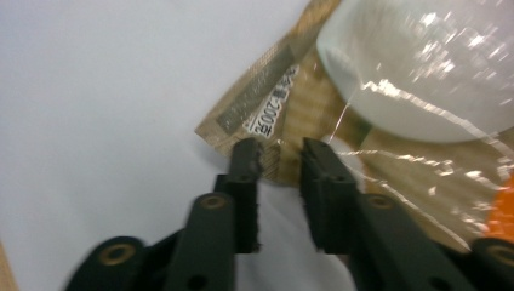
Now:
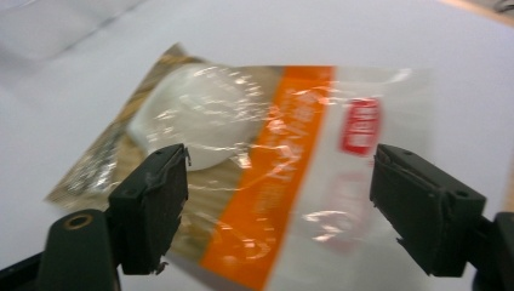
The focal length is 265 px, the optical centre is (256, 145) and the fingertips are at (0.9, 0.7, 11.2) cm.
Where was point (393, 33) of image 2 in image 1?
out of view
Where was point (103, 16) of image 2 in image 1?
out of view
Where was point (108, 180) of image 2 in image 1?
[272, 121]
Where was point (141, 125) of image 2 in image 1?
[336, 48]
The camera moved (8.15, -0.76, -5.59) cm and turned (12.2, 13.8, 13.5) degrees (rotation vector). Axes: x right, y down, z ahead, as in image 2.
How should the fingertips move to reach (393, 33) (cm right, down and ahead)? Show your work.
In image 1: out of view, so can't triangulate
Depth by eye ~ 27.6 cm
Right of the camera ~ 14.4 cm
Down from the camera ~ -11.8 cm
Offset = (right, down, depth) - fingertips = (14.4, -11.8, 27.6) - (0.9, 0.7, 11.2) = (13.5, -12.5, 16.4) cm
Between the fingers? no
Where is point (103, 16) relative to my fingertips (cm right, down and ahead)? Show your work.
In image 1: out of view, so can't triangulate
Depth by eye ~ 25.2 cm
Right of the camera ~ -14.7 cm
Down from the camera ~ -12.4 cm
Offset = (right, down, depth) - fingertips = (-14.7, -12.4, 25.2) - (0.9, 0.7, 11.2) = (-15.6, -13.1, 14.0) cm
Between the fingers? no
